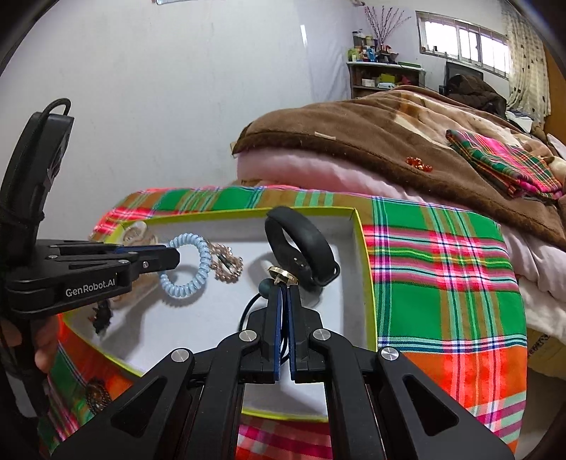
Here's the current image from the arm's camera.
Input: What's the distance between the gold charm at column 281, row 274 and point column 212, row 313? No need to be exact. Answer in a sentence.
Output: I get 7 centimetres.
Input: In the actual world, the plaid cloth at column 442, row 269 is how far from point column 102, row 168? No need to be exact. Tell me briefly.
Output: Best guess: 101 centimetres.
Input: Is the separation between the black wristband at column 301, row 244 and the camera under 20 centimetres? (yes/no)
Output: yes
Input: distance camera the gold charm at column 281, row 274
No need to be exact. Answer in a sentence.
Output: It's 12 centimetres away.
